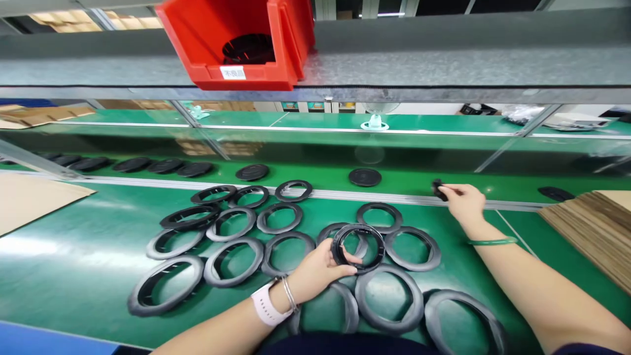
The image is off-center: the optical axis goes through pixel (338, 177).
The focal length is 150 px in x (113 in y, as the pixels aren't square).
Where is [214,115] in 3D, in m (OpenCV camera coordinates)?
(-1.038, -0.690, 1.285)

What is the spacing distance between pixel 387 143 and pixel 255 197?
0.848 metres

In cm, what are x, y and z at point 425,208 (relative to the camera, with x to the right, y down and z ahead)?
(25.0, 11.8, 43.9)

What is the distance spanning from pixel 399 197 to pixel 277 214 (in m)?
0.375

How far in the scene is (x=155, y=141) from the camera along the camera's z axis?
1589mm

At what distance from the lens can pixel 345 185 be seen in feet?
1.876

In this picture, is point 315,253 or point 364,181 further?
point 364,181

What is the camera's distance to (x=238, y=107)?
63.28 inches

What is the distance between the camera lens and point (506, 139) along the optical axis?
2.910 feet

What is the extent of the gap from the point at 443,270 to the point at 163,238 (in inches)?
28.20

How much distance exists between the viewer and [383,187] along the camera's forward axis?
56.7 cm

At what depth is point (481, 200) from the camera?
0.360m

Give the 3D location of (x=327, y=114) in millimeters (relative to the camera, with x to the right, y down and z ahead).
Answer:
(-166, -1256, 2324)

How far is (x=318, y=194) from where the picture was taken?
1.642 feet

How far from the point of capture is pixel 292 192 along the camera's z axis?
0.508 m

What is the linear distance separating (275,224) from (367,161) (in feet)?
2.801

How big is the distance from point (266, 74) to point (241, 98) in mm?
90

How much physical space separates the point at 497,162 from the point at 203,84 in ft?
4.957

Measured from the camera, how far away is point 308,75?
0.976 ft

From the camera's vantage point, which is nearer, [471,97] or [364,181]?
[471,97]
